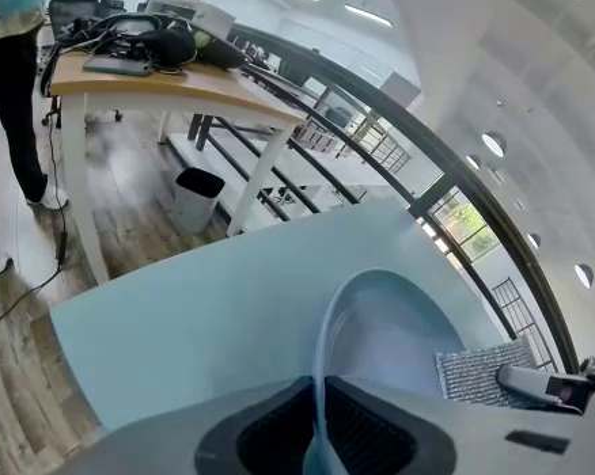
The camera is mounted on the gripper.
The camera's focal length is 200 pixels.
which farther the spot at pixel (481, 282) vs the spot at pixel (465, 300) ... the spot at pixel (481, 282)
distance from the spot at pixel (194, 330) to the spot at pixel (224, 221) ... 1.285 m
the spot at pixel (224, 221) camera depth ... 1.320 m
spatial distance the spot at pixel (276, 244) to the spot at pixel (247, 107) ... 0.602 m
the spot at pixel (276, 244) camera depth ... 0.199 m
far object the spot at pixel (319, 240) vs the spot at pixel (247, 107) ... the spot at pixel (247, 107)
range the spot at pixel (481, 282) to the spot at pixel (465, 300) ... 0.357 m
the spot at pixel (194, 330) camera range ... 0.111 m
